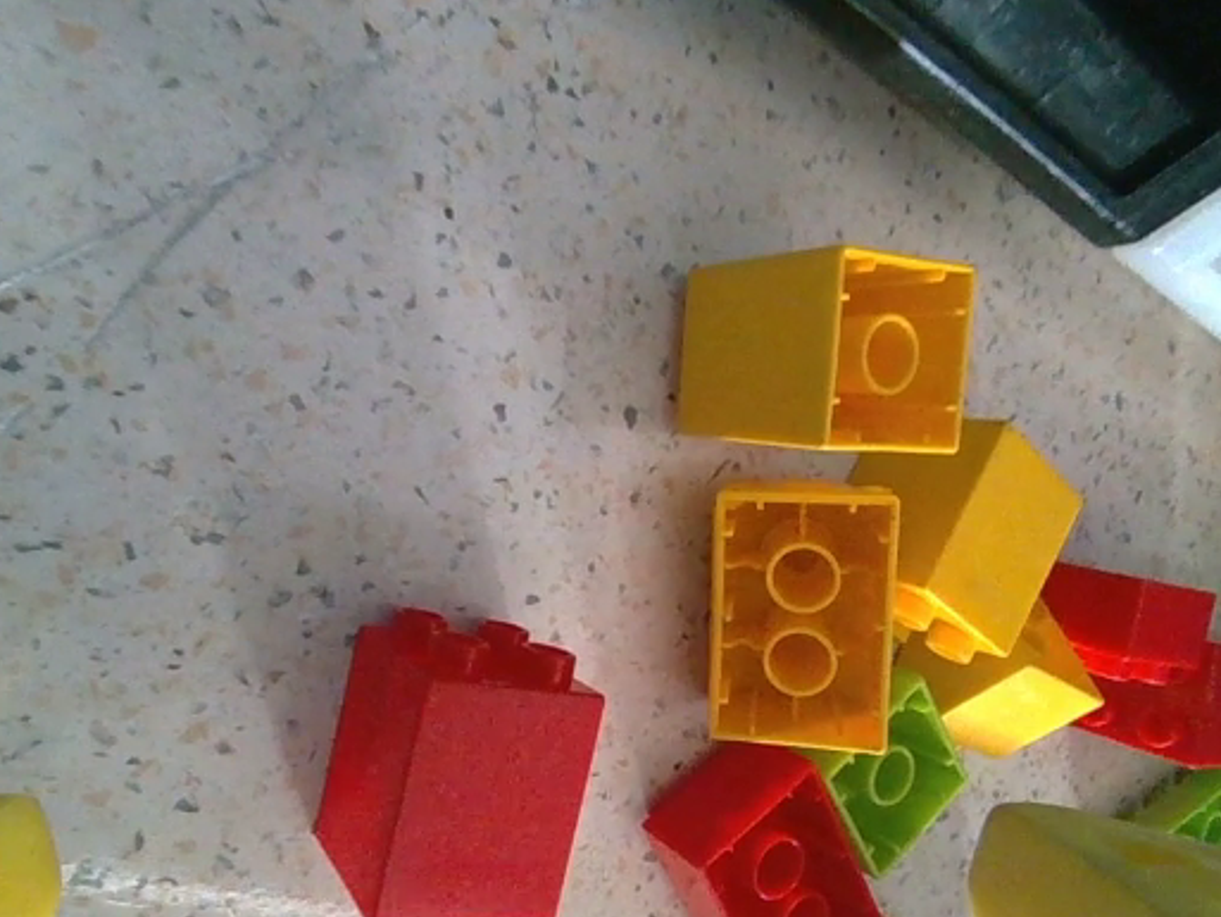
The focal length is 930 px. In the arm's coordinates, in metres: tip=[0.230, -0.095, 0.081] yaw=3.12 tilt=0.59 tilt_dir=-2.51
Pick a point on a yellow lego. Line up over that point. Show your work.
Yellow lego: at (834, 346)
Spot straight below the gripper: (310, 660)
Offset right in the picture ≈ 0.071 m
Offset up in the picture ≈ 0.053 m
Picture right, in the arm's axes = (cos(yaw), sin(yaw)) = (cos(3.12), sin(3.12)) = (-1.000, 0.022)
Picture up, in the arm's axes = (-sin(yaw), cos(yaw)) = (-0.022, -1.000)
Move = offset right × picture right + offset up × picture up = 0.071 × (-1.000, 0.022) + 0.053 × (-0.022, -1.000) = (-0.072, -0.051) m
Target = tip + move = (0.230, -0.095) + (-0.072, -0.051) = (0.158, -0.146) m
Distance to move = √((-0.072)² + (-0.051)²) = 0.088 m
Already lined up (within 0.02 m)? 0.088 ≥ 0.02, so no
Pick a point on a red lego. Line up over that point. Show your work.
Red lego: at (467, 732)
Spot straight below the gripper: (310, 660)
Offset right in the picture ≈ 0.014 m
Offset up in the picture ≈ -0.005 m
Picture right, in the arm's axes = (cos(yaw), sin(yaw)) = (cos(3.12), sin(3.12)) = (-1.000, 0.022)
Picture up, in the arm's axes = (-sin(yaw), cos(yaw)) = (-0.022, -1.000)
Move = offset right × picture right + offset up × picture up = 0.014 × (-1.000, 0.022) + (-0.005) × (-0.022, -1.000) = (-0.014, 0.005) m
Target = tip + move = (0.230, -0.095) + (-0.014, 0.005) = (0.216, -0.090) m
Distance to move = √((-0.014)² + 0.005²) = 0.015 m
Already lined up (within 0.02 m)? 0.015 < 0.02, so yes
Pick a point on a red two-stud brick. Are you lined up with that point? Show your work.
Red two-stud brick: at (1134, 627)
Spot straight below the gripper: (310, 660)
Offset right in the picture ≈ 0.180 m
Offset up in the picture ≈ -0.008 m (as if seen from straight overhead; perspective puts the point's pixel above the landing spot)
Picture right, in the arm's axes = (cos(yaw), sin(yaw)) = (cos(3.12), sin(3.12)) = (-1.000, 0.022)
Picture up, in the arm's axes = (-sin(yaw), cos(yaw)) = (-0.022, -1.000)
Move = offset right × picture right + offset up × picture up = 0.180 × (-1.000, 0.022) + (-0.008) × (-0.022, -1.000) = (-0.180, 0.012) m
Target = tip + move = (0.230, -0.095) + (-0.180, 0.012) = (0.050, -0.083) m
Distance to move = √((-0.180)² + 0.012²) = 0.180 m
Lined up (within 0.02 m)? 0.180 ≥ 0.02, so no
